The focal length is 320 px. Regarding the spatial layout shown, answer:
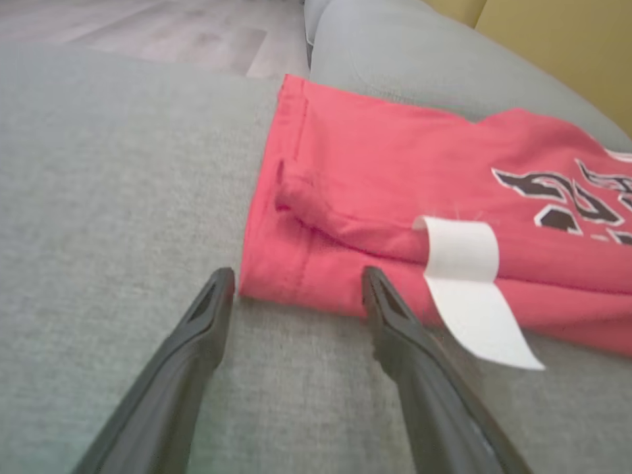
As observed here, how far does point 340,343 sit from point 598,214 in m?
0.194

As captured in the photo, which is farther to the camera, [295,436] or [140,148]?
[140,148]

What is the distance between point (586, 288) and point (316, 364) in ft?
0.347

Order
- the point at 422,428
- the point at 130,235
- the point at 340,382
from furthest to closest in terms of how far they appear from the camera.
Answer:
the point at 130,235
the point at 340,382
the point at 422,428

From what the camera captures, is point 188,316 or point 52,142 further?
point 52,142

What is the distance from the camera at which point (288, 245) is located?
0.110 metres

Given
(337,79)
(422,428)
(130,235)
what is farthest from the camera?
(337,79)

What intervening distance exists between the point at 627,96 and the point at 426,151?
77.2cm

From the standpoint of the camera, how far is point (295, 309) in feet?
0.352

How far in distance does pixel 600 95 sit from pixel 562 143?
0.697m

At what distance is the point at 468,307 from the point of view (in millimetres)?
101

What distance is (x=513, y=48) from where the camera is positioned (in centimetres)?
106.5

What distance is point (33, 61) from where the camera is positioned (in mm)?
215

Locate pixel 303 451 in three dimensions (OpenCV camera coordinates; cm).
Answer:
(-0.3, 5.5, 8.0)

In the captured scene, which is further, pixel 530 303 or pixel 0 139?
pixel 0 139

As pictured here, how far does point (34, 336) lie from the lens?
83 mm

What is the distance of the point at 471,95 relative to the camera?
50.3 centimetres

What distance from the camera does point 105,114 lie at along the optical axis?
6.85 inches

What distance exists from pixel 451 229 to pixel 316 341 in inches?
2.37

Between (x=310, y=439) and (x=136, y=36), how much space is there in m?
1.822

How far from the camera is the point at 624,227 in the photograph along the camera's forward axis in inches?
7.56

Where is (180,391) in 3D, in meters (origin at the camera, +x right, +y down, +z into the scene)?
(-0.027, 0.031, 0.062)

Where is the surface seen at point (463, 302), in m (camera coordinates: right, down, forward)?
(0.046, 0.021, 0.103)
